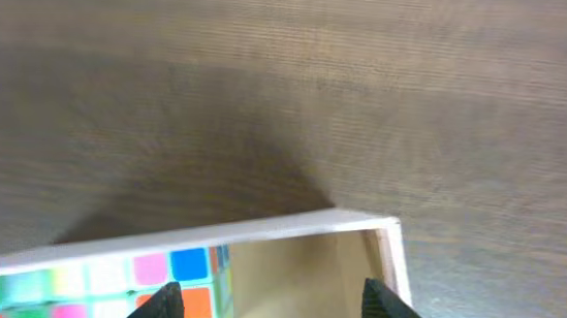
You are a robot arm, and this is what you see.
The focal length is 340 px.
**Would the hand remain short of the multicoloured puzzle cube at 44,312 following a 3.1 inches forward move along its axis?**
No

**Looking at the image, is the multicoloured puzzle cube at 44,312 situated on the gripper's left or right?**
For the multicoloured puzzle cube at 44,312, it's left.

